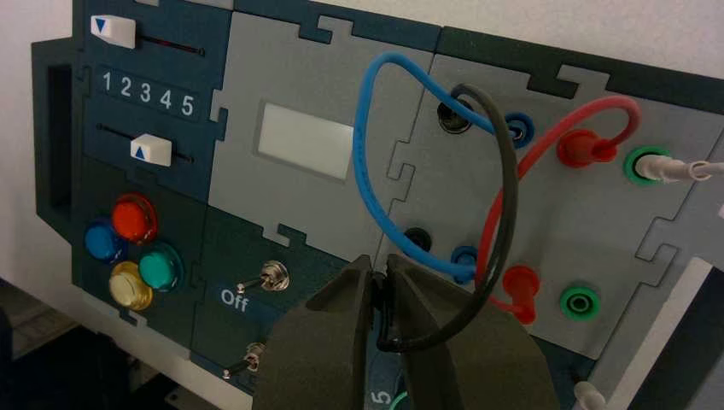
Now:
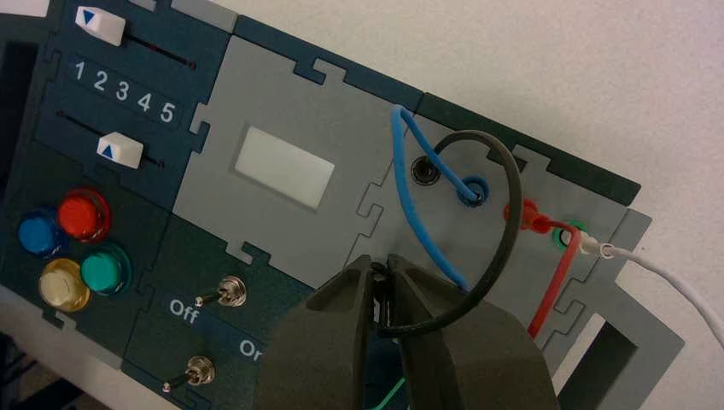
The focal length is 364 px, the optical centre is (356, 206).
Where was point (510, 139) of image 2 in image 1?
[552, 60]
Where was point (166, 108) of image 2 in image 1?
[186, 101]
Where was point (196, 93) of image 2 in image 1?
[210, 80]
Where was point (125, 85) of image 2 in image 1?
[146, 87]
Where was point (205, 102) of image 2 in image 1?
[219, 87]
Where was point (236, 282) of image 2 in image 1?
[277, 266]
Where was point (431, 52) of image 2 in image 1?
out of view
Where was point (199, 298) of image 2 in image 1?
[240, 285]
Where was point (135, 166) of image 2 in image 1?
[167, 163]
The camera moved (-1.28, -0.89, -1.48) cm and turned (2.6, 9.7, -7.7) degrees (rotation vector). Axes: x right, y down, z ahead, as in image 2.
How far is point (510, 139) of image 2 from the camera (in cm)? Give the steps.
Match in image 1: (552, 60)
Lens distortion: small
Corrected for the turn = (552, 60) rotated by (-2.6, -9.7, 7.7) degrees = (491, 110)
Disparity in y = 110 - 139 = -29 px
Pixels from centre = 110 - 206 = -96 px
Depth = (focal length * move down - pixels from centre * move ahead) / disparity = (364 * (-0.89) - (-96) * (-1.48)) / (-29) = (-323.96 - 142.08) / (-29) = -466.04 / (-29) = 16.1 cm
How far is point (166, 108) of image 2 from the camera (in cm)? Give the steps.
Match in image 1: (186, 101)
Lens distortion: small
Corrected for the turn = (186, 101) rotated by (-2.6, -9.7, 7.7) degrees = (124, 82)
Disparity in x = 124 - 166 = -42 px
Pixels from centre = 124 - 356 = -232 px
Depth = (focal length * move right - pixels from centre * move ahead) / disparity = (364 * (-1.28) - (-232) * (-1.48)) / (-42) = (-465.92 - 343.36) / (-42) = -809.28 / (-42) = 19.3 cm
